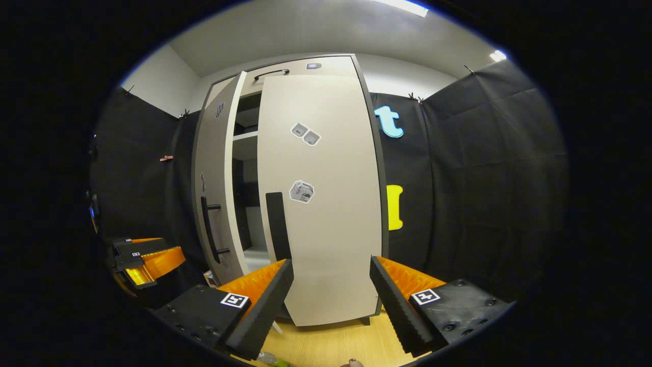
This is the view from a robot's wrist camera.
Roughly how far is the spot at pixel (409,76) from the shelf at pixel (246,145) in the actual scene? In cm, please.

about 163.0 cm

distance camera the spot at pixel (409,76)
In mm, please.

about 1059 mm

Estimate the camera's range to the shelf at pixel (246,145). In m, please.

about 0.446 m

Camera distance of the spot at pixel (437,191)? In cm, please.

about 93.5 cm

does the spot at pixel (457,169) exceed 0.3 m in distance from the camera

yep

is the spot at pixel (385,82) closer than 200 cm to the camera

yep

